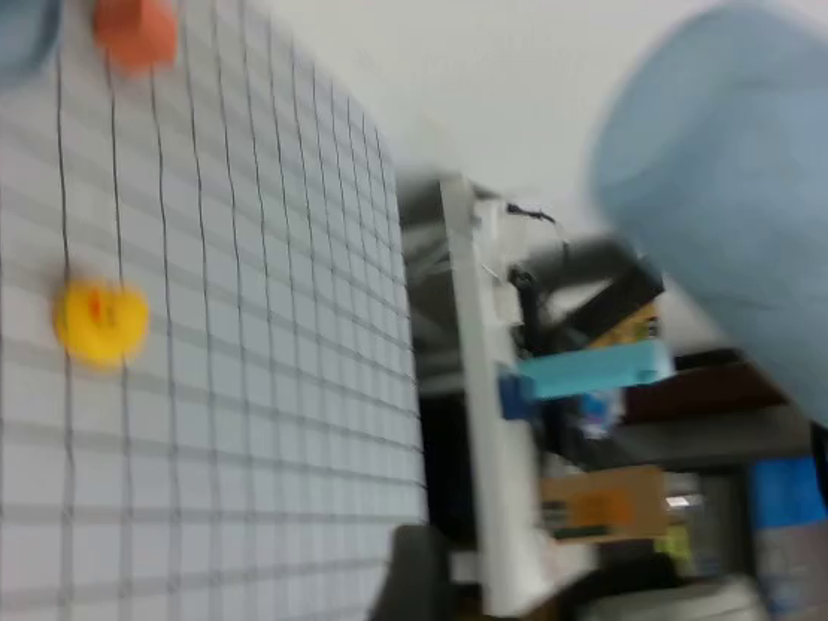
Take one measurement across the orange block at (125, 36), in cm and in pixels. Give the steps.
True size ≈ 5.0 cm
Edge pixels: (96, 36), (176, 36)
Size in the image = 176 − 96 = 80 px
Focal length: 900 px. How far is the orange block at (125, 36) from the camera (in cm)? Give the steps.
Distance = focal length × true size / size in the image = 900 × 5.0 / 80 = 56.2 cm
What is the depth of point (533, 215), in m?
1.30
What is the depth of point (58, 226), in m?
0.49
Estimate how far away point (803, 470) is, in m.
2.51
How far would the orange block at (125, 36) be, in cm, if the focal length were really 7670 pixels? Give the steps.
Distance = focal length × true size / size in the image = 7670 × 5.0 / 80 = 479.4 cm
